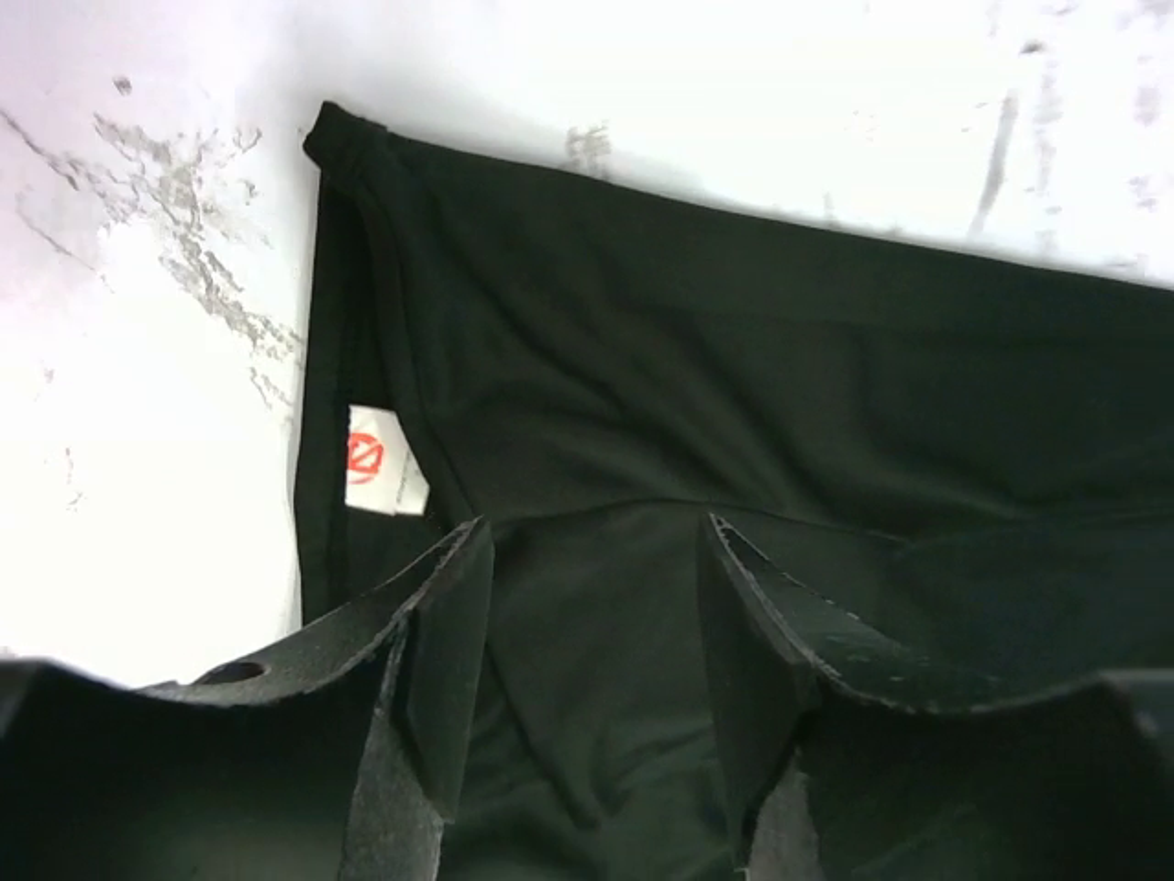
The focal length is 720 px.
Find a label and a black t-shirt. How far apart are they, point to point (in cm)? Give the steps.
Label: at (386, 478), depth ≈ 21.1 cm
Black t-shirt: at (609, 366), depth ≈ 22.5 cm
Offset in the image plane ≈ 7.4 cm
Depth offset = 22.5 - 21.1 = 1.4 cm
Total distance = sqrt(offset in the image plane^2 + depth offset^2) = sqrt(7.4^2 + 1.4^2) = 7.5 cm
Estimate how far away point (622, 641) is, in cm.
26.3
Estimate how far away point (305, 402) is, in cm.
19.5
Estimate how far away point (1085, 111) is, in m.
0.259
